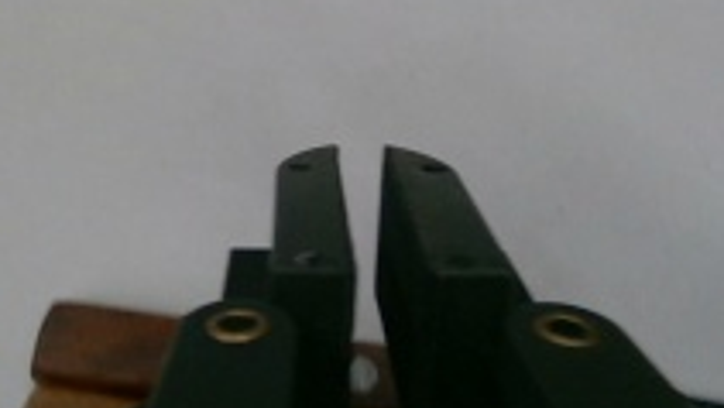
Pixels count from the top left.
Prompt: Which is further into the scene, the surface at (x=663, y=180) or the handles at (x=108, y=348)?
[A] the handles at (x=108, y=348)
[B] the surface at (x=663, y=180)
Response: B

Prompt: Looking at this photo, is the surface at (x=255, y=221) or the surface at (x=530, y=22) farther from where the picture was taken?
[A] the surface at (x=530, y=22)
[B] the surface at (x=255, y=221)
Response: A

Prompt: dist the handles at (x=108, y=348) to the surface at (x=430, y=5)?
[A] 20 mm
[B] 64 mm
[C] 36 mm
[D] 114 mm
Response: D

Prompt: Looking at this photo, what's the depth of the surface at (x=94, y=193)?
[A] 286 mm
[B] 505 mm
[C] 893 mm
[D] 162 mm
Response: D

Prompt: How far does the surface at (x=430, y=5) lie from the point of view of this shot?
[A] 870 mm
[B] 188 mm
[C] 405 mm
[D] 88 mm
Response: B

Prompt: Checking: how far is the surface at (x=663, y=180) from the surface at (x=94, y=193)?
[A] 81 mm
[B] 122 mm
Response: B

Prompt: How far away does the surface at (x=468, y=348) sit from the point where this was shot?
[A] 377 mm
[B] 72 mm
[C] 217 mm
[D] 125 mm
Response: B

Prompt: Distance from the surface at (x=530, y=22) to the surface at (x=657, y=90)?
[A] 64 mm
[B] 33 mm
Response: B

